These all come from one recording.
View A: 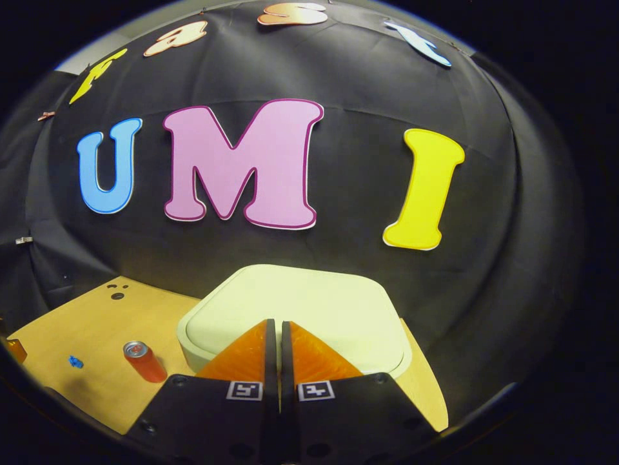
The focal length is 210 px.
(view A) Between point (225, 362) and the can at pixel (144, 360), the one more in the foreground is point (225, 362).
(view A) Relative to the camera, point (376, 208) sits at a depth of 40 centimetres.
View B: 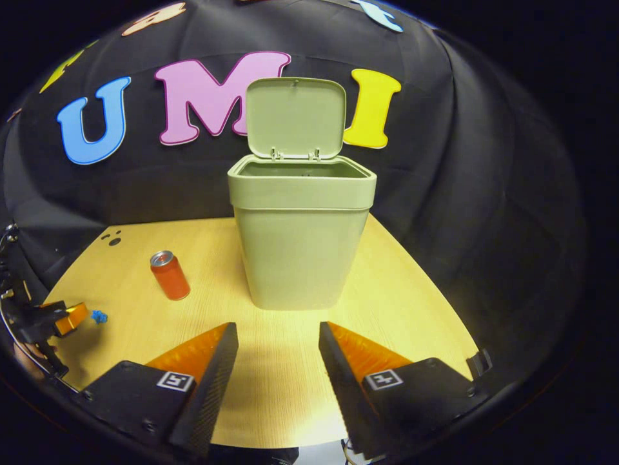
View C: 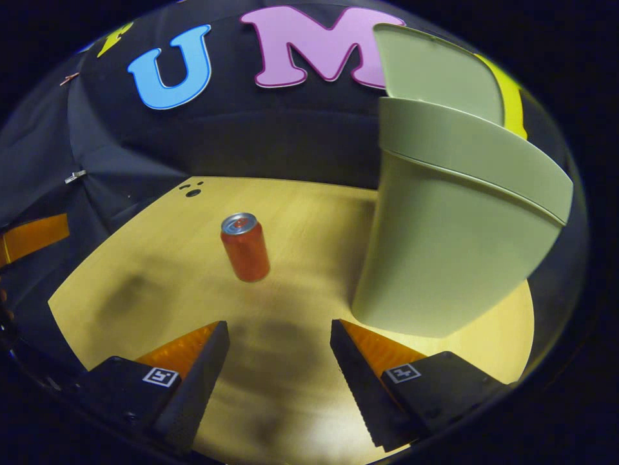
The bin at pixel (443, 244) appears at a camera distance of 14 centimetres.
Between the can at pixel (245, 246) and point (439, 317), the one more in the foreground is point (439, 317).
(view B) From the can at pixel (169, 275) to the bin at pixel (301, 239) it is 27 centimetres.
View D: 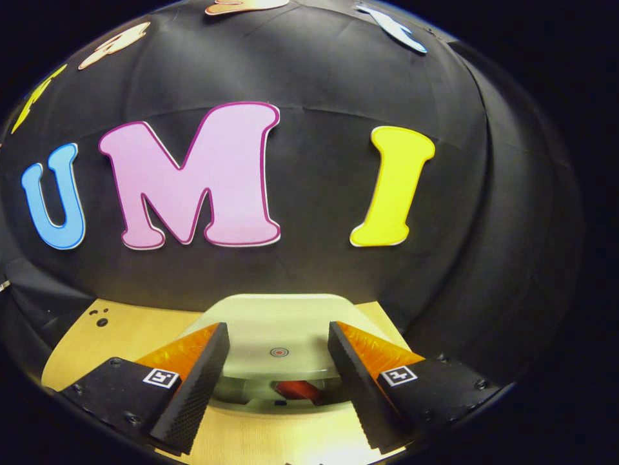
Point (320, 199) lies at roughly 37 centimetres from the camera.
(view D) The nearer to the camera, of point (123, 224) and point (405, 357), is point (405, 357).
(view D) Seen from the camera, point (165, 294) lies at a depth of 43 centimetres.
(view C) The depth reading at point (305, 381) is 19 centimetres.
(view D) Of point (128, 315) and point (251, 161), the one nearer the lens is point (251, 161).
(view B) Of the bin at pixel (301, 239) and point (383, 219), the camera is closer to the bin at pixel (301, 239).
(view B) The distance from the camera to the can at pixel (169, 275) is 32 centimetres.
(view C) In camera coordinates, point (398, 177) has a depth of 12 centimetres.
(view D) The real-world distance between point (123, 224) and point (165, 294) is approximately 25 centimetres.
